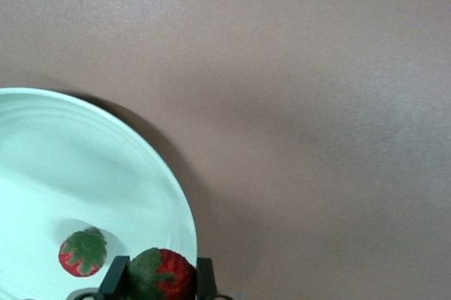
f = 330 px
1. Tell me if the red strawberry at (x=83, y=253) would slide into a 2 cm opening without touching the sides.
no
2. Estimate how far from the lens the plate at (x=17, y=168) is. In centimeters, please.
Its depth is about 22.4 cm.
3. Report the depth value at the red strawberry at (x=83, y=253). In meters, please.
0.211 m.
